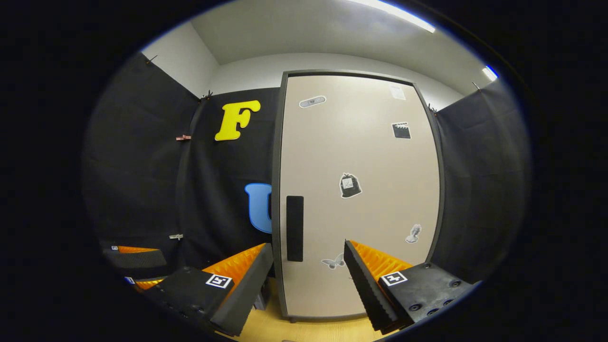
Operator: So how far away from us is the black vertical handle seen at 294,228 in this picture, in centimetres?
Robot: 25 cm, roughly.
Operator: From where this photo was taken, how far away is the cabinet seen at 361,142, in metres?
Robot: That's 0.26 m.
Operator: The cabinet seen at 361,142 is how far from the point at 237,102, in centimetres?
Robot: The distance is about 98 cm.
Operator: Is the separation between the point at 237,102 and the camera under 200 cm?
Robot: yes
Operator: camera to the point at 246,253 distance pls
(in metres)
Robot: Approximately 0.11 m.
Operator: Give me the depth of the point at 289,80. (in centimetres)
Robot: 31 cm or so.
